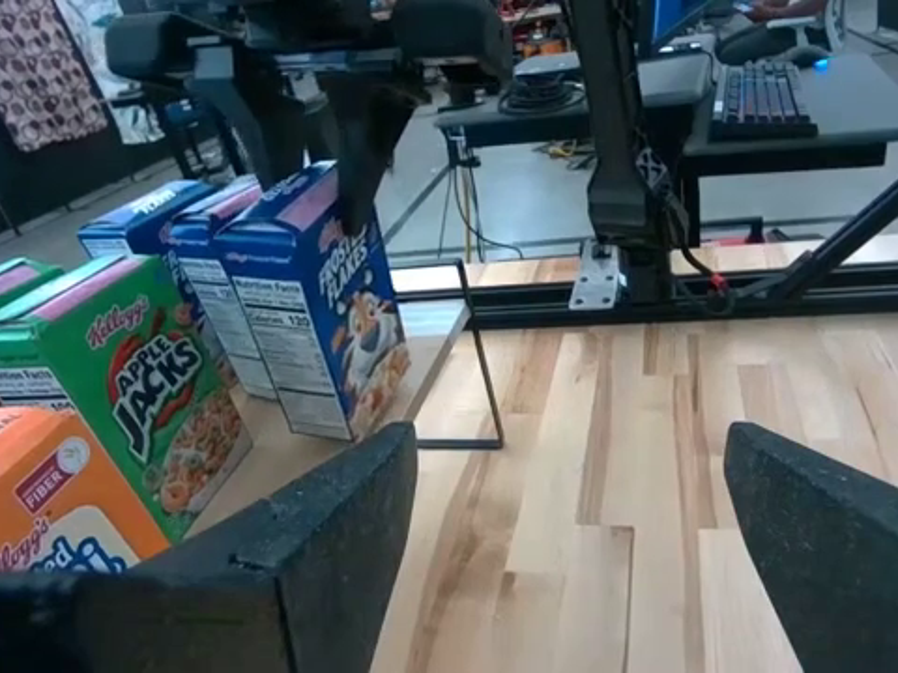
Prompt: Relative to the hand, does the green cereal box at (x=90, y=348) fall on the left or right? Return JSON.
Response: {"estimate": "left"}

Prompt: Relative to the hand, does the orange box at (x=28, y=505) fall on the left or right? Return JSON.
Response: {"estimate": "left"}

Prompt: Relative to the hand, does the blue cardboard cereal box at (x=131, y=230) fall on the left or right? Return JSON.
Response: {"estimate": "left"}

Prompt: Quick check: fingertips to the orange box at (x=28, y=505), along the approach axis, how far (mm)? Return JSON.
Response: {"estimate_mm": 33}

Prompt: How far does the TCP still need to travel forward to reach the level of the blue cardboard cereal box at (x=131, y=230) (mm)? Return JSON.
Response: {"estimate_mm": 243}

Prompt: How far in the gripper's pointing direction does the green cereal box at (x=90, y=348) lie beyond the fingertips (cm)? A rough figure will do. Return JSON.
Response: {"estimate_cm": 14}

